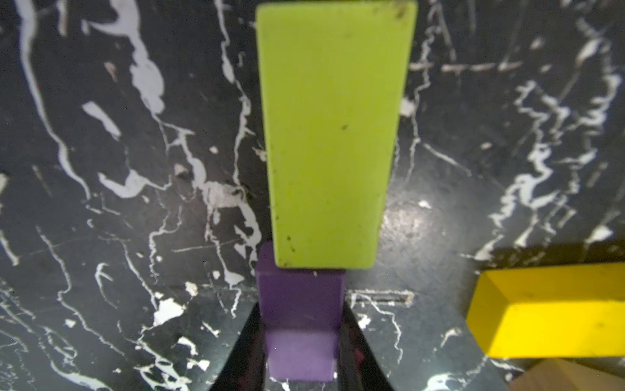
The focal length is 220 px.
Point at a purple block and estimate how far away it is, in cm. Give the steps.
Position in the image: (301, 305)
Opposite edges: (259, 310), (342, 314)
Span in the image = √((342 − 259)² + (314 − 310)²) = 83 px
True span ≈ 3.0 cm
Distance from the camera = focal length × true span ÷ span in the image = 220 × 3.0 ÷ 83 = 8.0 cm
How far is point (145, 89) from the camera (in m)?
0.061
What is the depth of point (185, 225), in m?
0.081
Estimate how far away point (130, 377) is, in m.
0.133
